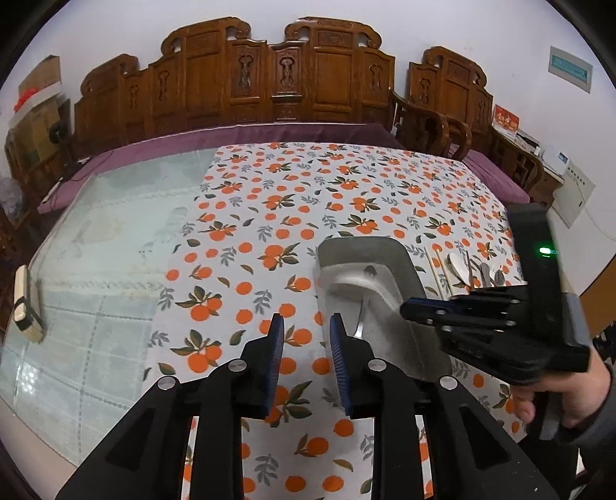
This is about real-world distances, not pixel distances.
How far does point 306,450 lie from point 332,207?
38.6cm

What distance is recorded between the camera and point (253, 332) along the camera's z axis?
0.270 m

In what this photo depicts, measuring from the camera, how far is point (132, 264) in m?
0.326

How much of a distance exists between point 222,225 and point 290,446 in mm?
346

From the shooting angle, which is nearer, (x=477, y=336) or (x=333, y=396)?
(x=477, y=336)

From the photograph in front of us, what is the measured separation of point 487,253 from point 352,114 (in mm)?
1077

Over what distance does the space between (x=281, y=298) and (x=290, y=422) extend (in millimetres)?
156

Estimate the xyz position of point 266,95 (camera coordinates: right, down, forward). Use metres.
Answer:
(-0.216, -0.875, 1.011)

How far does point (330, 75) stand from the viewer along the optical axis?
0.970 m

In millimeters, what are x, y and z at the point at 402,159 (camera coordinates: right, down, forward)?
(283, -307, 619)

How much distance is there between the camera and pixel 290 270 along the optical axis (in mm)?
333

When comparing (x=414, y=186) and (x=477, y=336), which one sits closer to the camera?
(x=477, y=336)

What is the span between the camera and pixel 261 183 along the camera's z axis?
0.474 m

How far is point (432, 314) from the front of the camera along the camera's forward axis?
0.588ft

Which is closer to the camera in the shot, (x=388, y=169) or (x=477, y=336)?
(x=477, y=336)

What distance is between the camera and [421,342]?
25.8 centimetres

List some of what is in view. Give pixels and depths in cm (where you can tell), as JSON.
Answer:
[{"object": "glass tabletop", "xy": [116, 231]}, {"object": "small wooden block", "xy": [27, 304]}, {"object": "tray", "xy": [404, 262], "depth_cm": 29.9}]

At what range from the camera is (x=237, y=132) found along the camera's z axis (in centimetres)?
97.4
